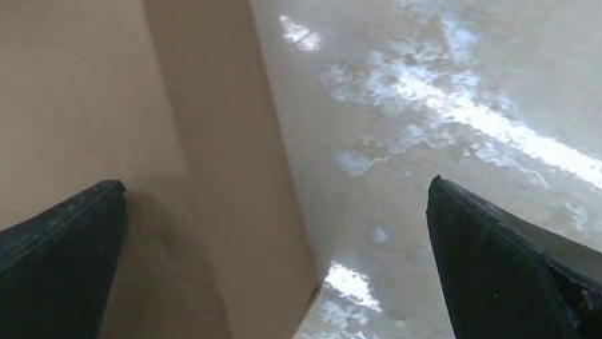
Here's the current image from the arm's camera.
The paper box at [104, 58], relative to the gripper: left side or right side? Left.
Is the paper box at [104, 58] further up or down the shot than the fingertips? Up.
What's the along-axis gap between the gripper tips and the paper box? Approx. 3.8 cm.
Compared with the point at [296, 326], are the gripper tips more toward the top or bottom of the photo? Top.
